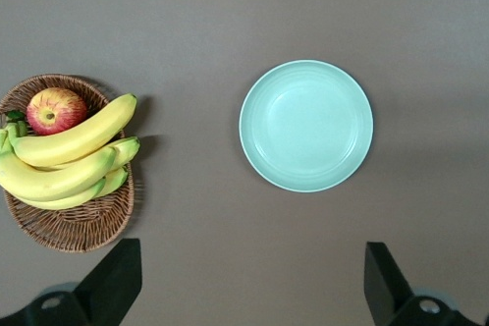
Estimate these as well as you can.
width across the plate at pixel (306, 117) = 198 millimetres
the plate at pixel (306, 117) camera depth = 582 millimetres
